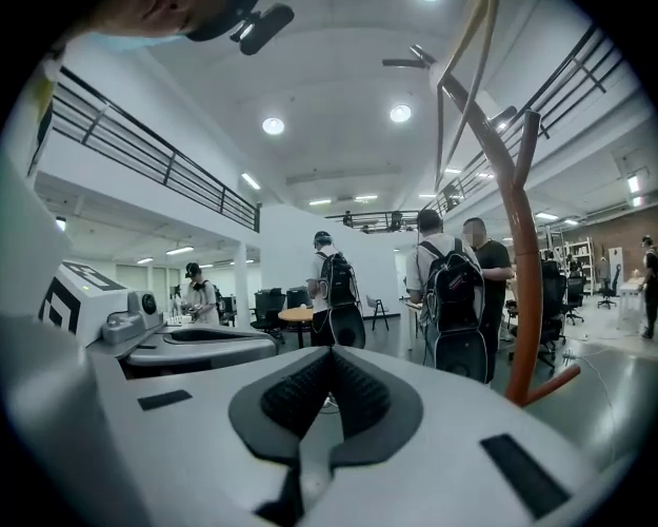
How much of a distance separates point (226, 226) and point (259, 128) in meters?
3.325

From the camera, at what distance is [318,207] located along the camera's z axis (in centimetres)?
881.6

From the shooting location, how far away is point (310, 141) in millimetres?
4903

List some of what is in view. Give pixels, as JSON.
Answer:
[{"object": "hanger", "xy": [465, 58]}, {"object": "stand", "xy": [517, 279]}]

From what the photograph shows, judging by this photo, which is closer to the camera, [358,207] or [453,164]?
[453,164]

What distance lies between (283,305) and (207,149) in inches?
187.80

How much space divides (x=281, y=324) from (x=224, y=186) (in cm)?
401.9

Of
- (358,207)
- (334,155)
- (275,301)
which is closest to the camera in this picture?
(275,301)

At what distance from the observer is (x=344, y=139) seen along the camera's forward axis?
490.0 centimetres

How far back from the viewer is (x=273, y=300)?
3832 millimetres

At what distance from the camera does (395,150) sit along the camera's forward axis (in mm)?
5262

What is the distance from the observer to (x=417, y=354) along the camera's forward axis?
2.480 m

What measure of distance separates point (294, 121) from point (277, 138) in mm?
877

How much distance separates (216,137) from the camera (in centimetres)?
330.7

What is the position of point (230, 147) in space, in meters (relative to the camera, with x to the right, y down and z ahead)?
(-3.087, -3.650, 3.865)

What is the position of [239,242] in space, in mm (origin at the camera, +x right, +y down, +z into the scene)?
(-2581, -600, 4225)

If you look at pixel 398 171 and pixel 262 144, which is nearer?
pixel 262 144

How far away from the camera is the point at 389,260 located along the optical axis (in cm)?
480.2
